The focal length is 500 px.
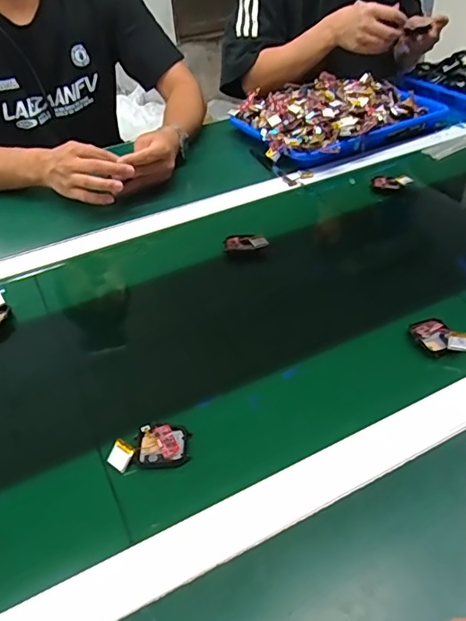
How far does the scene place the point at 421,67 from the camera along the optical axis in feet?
3.495

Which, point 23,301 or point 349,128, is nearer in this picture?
point 23,301

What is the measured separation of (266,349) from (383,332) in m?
1.000

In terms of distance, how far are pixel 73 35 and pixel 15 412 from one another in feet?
2.293

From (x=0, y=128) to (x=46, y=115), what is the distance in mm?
90

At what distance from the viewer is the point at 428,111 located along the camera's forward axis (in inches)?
34.39

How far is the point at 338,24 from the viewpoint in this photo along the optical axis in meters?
0.939

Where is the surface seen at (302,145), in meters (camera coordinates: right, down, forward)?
(0.110, -0.262, 0.785)

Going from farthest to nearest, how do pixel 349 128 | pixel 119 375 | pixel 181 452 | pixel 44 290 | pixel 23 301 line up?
pixel 119 375 > pixel 44 290 > pixel 349 128 > pixel 23 301 > pixel 181 452

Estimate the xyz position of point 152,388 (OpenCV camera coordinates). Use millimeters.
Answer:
(-237, 230, 1464)

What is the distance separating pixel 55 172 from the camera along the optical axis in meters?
0.712

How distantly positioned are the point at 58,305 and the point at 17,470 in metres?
0.439

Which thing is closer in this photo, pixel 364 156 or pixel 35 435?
pixel 364 156

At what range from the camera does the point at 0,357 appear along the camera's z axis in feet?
2.964

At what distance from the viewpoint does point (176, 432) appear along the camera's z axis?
0.427 meters

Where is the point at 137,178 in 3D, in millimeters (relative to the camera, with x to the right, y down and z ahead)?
(-139, -191, 718)

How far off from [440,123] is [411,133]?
0.195 ft

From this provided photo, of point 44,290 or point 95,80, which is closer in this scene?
point 95,80

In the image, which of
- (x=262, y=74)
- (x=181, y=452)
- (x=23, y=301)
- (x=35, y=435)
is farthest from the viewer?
(x=262, y=74)

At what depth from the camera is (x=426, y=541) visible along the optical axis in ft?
1.146

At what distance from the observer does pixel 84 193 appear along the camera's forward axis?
0.701m

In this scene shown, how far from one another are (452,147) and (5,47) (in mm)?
788

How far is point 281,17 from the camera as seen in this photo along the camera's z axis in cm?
103.3
